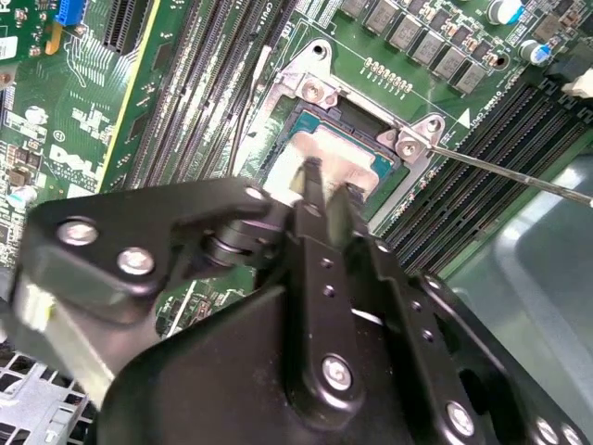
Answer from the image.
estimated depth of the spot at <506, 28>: 13 cm.
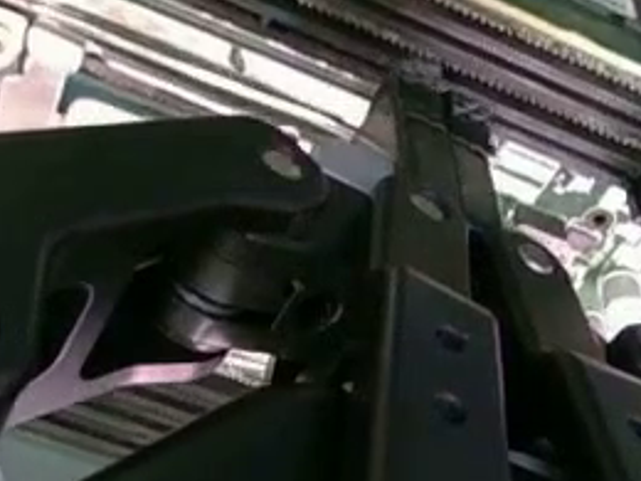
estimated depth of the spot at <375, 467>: 7 cm.
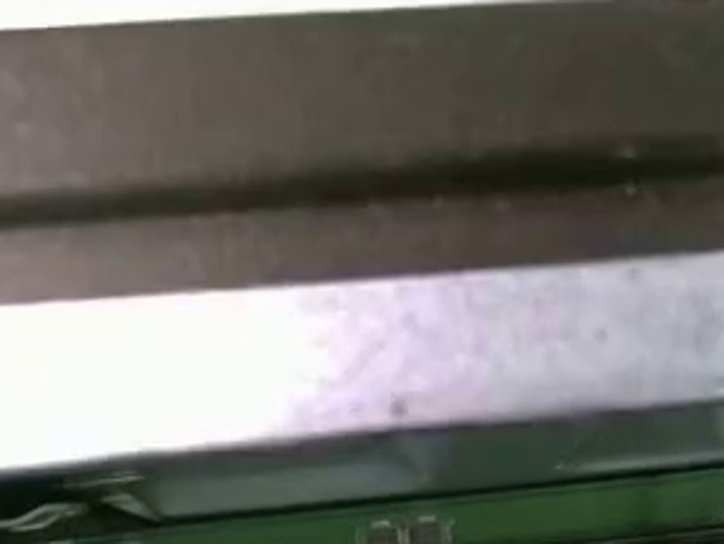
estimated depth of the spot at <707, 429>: 15 cm.
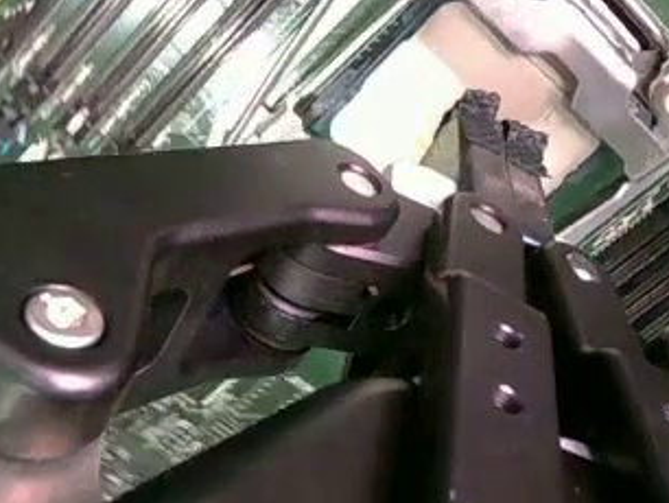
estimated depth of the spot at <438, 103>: 17 cm.
